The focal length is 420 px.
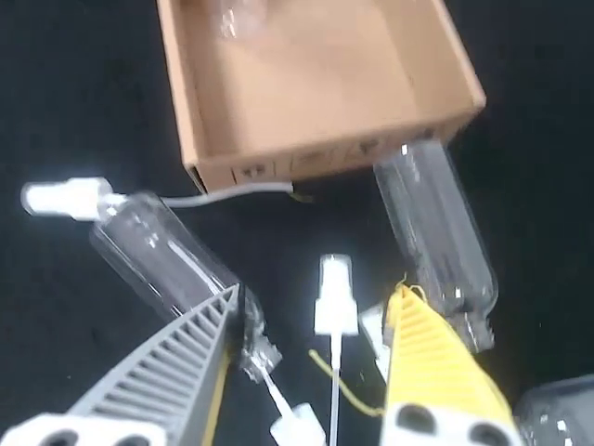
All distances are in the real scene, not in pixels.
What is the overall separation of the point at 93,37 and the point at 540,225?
0.318 metres

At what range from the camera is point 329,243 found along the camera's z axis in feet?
0.821

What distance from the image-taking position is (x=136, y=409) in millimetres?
80

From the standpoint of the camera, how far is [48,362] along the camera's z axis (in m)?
0.239

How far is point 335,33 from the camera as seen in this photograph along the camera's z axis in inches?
11.45

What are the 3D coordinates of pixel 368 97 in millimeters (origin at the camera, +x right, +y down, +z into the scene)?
(54, -79, 276)

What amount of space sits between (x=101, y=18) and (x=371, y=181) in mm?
223

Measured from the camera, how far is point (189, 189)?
10.33 inches

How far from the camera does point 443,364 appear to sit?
9.5 centimetres

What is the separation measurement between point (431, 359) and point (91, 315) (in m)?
0.209

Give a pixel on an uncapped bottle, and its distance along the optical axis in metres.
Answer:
(163, 252), 0.209 metres

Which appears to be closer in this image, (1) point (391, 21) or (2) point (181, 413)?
(2) point (181, 413)

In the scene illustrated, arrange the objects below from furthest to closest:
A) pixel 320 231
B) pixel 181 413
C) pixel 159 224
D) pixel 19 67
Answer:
pixel 19 67, pixel 320 231, pixel 159 224, pixel 181 413

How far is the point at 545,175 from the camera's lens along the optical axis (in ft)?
0.850

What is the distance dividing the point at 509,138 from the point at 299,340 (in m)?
0.180

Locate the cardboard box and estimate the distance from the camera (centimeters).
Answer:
(316,84), 28.0 centimeters

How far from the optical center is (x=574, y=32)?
0.286m

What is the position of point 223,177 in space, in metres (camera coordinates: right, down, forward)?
(-0.035, -0.023, 0.237)

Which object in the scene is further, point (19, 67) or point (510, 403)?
point (19, 67)
